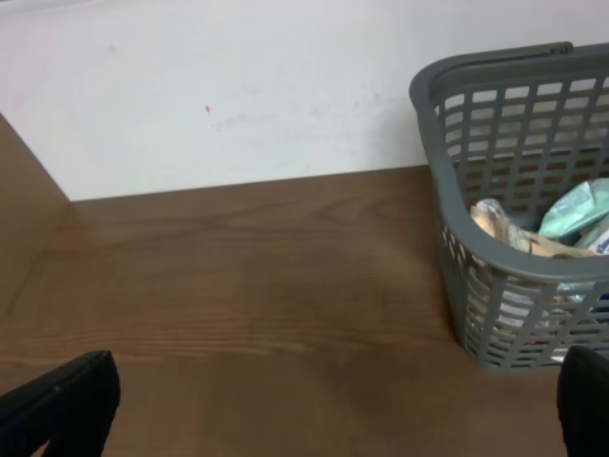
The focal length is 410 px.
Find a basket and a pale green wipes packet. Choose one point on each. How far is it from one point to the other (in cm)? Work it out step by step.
Basket: pixel (536, 113), depth ≈ 48.1 cm
Pale green wipes packet: pixel (584, 205), depth ≈ 51.4 cm
Difference across the image ≈ 13.2 cm
Depth difference = 51.4 − 48.1 = 3.3 cm
Distance = √(difference across the image² + depth difference²) = √(13.2² + 3.3²) = 13.6 cm
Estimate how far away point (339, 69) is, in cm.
62.1
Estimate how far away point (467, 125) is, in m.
0.49
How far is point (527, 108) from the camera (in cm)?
47.5
